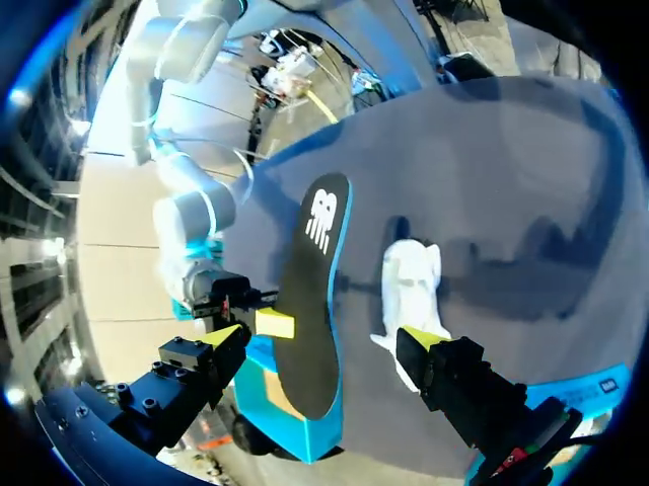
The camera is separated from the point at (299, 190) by 60.5 cm.
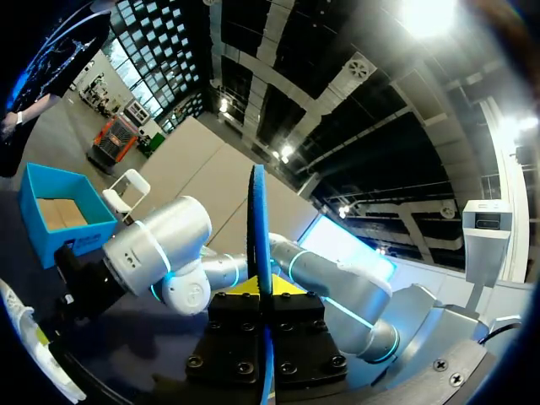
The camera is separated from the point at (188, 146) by 217.7 cm.
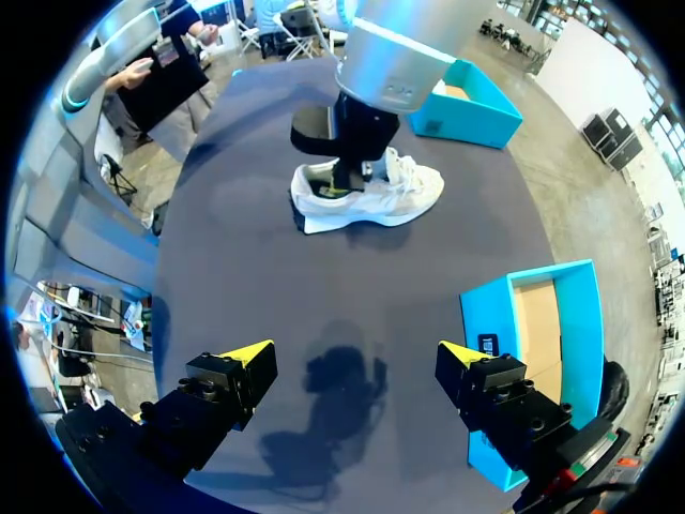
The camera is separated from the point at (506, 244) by 42.6 cm.
